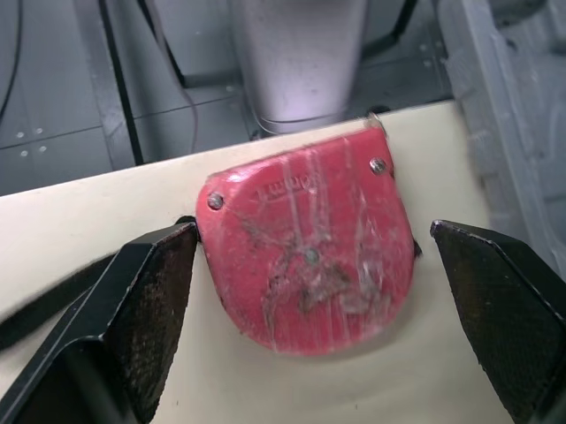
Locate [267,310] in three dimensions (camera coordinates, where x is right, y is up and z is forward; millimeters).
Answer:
(-4, -27, 94)

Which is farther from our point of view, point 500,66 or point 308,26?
point 308,26

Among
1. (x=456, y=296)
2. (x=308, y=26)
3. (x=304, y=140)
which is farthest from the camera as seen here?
(x=308, y=26)

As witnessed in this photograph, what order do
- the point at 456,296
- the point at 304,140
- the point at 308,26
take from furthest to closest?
the point at 308,26 → the point at 304,140 → the point at 456,296

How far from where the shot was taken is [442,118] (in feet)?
0.357

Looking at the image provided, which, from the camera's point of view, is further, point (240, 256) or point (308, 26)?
point (308, 26)

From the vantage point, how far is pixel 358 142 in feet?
0.317

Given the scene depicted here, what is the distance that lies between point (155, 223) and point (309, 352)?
5.8cm

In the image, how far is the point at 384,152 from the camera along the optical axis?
0.318 feet

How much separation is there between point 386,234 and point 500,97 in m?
0.050

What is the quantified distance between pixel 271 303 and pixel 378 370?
0.132 feet

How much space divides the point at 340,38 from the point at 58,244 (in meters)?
0.207

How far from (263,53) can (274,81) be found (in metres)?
0.021

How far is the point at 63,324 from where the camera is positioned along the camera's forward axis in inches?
2.24

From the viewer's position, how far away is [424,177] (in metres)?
0.107

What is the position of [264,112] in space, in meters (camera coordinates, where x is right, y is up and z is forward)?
(-0.014, 0.076, 0.263)

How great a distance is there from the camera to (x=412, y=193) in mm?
107

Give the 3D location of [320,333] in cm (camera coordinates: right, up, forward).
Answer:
(1.0, -3.3, 9.4)

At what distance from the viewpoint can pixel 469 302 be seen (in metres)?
0.081

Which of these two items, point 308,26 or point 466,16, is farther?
point 308,26

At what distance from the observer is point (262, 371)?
10.2 centimetres

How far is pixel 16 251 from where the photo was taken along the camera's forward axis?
10.1 centimetres

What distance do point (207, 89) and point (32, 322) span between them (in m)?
0.720
